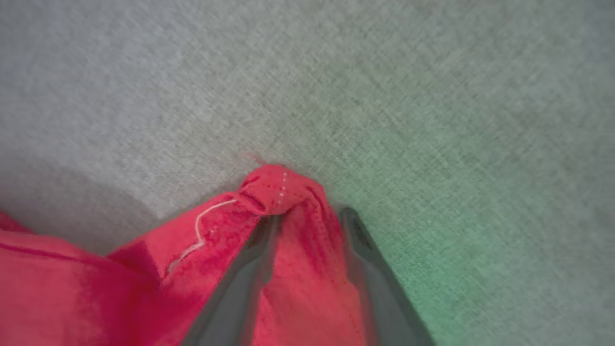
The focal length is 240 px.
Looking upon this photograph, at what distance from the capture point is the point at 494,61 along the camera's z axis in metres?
0.074

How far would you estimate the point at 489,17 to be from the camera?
0.072m

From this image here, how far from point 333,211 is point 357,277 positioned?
0.97 inches

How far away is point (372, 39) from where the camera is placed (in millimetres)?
76

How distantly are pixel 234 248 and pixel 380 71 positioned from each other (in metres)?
0.087

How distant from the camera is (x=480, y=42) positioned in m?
0.074

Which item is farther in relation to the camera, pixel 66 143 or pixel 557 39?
pixel 66 143

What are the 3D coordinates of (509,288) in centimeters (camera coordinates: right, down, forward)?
(8.1, 4.6, 9.1)

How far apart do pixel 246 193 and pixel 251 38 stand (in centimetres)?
5.4

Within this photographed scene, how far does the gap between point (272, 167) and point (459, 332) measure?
105 millimetres

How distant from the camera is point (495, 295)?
0.092 meters

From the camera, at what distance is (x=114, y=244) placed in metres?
0.104

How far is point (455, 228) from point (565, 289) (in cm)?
5.6

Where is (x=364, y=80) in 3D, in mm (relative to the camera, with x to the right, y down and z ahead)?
(19, -31, 79)

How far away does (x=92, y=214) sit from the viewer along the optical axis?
0.102m

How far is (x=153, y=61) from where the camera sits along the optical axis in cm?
8.4

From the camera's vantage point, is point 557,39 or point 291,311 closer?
point 557,39

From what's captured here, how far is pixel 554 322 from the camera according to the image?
0.307ft

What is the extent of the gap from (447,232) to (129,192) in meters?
0.127

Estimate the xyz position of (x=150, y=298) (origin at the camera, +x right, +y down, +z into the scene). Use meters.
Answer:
(-0.073, 0.059, 0.108)
